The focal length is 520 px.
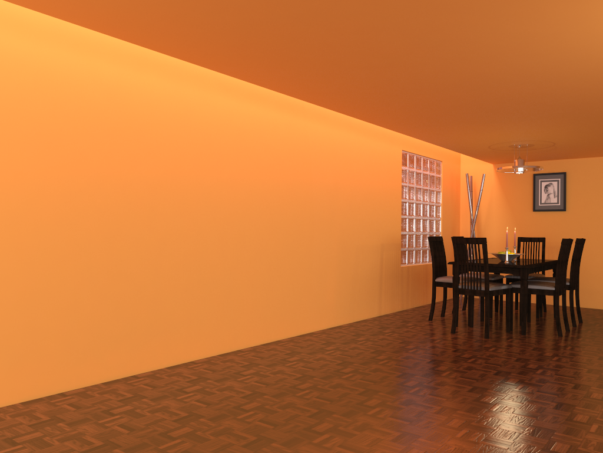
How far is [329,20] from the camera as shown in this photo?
2184 millimetres

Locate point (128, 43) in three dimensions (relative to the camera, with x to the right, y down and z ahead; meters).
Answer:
(-0.98, -1.03, 2.95)

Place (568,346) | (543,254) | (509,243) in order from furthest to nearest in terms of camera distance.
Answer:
1. (509,243)
2. (543,254)
3. (568,346)

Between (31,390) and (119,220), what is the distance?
3.13 feet

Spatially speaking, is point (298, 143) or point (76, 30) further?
point (298, 143)

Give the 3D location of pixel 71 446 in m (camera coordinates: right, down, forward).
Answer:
(-0.88, 0.84, 1.99)

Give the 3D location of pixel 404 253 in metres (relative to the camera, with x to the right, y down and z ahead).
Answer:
(1.12, 0.29, 5.67)

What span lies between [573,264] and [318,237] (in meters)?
2.38

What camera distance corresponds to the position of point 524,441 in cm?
210

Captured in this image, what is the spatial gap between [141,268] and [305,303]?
5.29 feet

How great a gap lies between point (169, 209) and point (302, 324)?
1.60m

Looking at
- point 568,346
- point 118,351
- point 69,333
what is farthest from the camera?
point 568,346

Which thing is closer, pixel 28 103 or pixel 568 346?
pixel 28 103

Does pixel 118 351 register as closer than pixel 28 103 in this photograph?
No

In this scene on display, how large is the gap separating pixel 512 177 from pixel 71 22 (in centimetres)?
558

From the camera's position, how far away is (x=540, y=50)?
8.23 ft

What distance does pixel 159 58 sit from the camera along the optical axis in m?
3.11

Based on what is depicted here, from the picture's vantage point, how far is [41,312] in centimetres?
257

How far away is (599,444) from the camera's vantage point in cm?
208

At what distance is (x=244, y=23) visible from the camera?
87.6 inches

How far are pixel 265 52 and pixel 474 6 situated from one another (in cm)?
101

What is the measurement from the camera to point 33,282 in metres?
2.54

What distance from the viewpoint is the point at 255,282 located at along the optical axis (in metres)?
3.78
